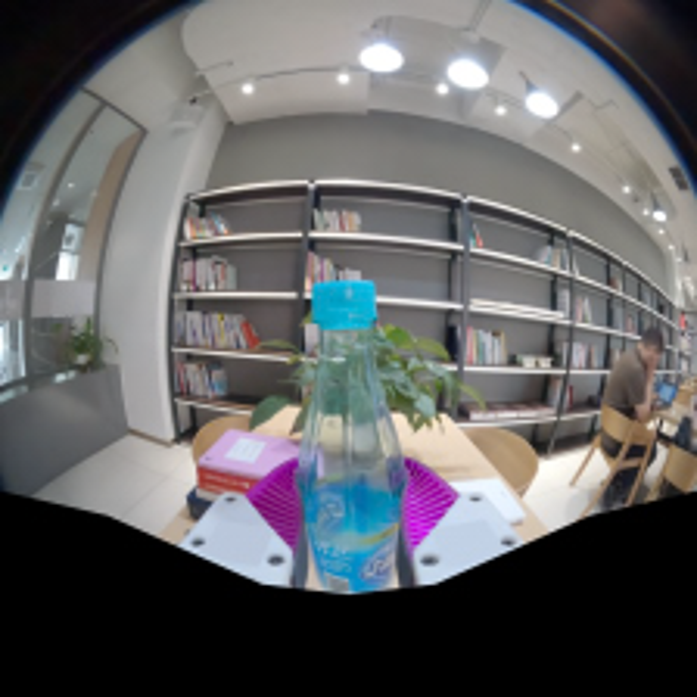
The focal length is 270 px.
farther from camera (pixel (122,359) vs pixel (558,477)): pixel (122,359)
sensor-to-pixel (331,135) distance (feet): 6.2
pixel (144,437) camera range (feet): 5.9
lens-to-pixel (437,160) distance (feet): 6.2
